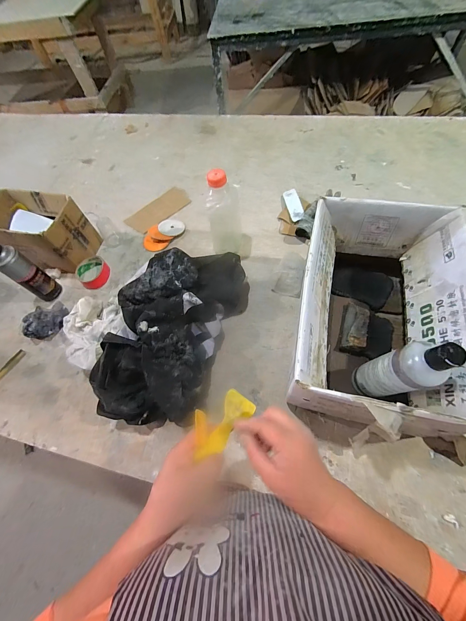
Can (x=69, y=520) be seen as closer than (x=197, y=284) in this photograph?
No

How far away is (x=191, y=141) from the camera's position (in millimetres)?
969

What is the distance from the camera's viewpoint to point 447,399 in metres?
0.374

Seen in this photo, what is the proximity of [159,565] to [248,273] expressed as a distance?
22.13 inches

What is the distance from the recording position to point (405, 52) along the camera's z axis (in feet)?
5.169

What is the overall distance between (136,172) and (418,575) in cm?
113.4

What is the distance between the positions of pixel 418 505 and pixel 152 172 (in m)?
1.109

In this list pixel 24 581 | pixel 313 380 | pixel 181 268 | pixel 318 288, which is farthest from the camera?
pixel 24 581

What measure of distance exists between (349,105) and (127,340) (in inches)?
83.24

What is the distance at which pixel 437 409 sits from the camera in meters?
0.383

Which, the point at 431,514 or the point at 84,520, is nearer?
the point at 431,514

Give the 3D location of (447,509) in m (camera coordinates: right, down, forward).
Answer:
(0.350, 0.325, 0.429)

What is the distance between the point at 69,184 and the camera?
0.943 metres

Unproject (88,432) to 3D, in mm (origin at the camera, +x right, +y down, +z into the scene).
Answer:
(-298, 251, 542)

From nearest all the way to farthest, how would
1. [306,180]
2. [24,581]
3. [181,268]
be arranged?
1. [181,268]
2. [306,180]
3. [24,581]

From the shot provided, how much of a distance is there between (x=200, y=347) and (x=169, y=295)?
128 mm

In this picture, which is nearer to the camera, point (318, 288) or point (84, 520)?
point (318, 288)

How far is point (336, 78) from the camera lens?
172.0 centimetres

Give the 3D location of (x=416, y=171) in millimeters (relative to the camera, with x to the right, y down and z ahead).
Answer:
(530, -403, 760)

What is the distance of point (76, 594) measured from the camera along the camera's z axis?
0.268 m

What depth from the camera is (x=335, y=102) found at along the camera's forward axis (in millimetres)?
1777

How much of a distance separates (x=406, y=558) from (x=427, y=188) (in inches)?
33.02

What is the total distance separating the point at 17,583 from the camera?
1061mm
